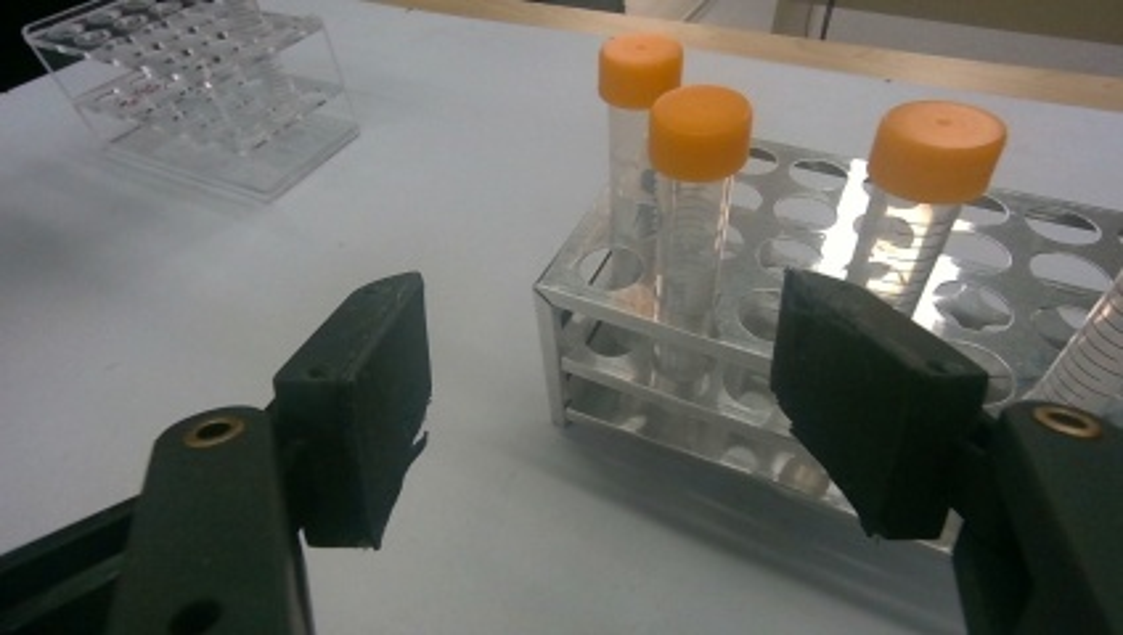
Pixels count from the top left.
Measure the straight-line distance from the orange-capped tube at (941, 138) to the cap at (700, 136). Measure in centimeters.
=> 4.2 cm.
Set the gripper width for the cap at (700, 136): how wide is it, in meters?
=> 0.020 m.
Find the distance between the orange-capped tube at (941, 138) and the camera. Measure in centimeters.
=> 10.1 cm.
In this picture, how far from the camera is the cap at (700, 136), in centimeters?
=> 11.2 cm.
